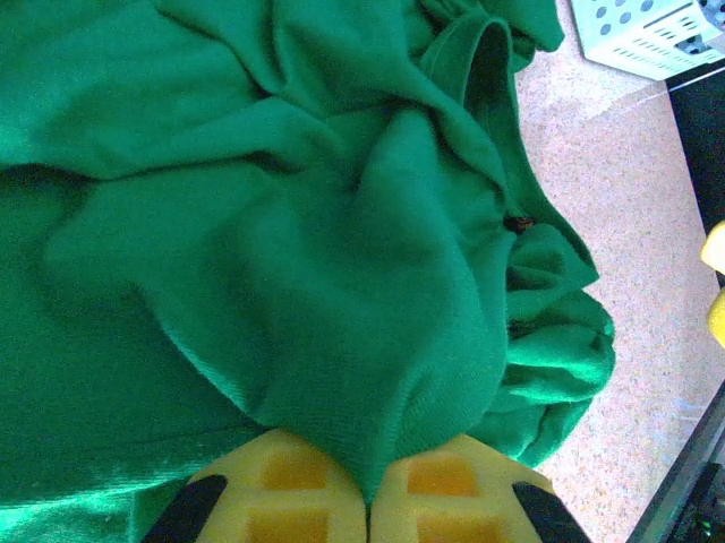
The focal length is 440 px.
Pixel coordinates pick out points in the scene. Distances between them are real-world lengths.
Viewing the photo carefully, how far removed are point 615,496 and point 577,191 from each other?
0.219 metres

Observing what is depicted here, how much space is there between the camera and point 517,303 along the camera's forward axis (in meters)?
0.160

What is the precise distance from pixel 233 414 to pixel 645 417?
0.353 meters

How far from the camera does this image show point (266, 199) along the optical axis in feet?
0.482

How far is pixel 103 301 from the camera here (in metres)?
0.122

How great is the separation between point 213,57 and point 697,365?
20.10 inches

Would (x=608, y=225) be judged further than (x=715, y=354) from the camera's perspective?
No

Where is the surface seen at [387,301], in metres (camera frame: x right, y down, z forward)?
(0.006, 0.007, 0.102)

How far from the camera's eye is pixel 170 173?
0.450 feet

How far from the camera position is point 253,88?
16.6 centimetres

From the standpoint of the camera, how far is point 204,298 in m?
0.127

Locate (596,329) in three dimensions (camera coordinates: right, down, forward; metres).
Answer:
(0.093, 0.023, 0.174)

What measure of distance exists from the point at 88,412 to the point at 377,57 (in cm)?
14.3

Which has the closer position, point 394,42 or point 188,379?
point 188,379

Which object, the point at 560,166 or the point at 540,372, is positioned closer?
the point at 540,372

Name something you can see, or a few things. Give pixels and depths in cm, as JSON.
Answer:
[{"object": "shirt", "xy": [283, 226], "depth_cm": 13.8}]

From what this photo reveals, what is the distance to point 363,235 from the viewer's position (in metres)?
0.128

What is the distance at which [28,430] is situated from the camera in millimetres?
110
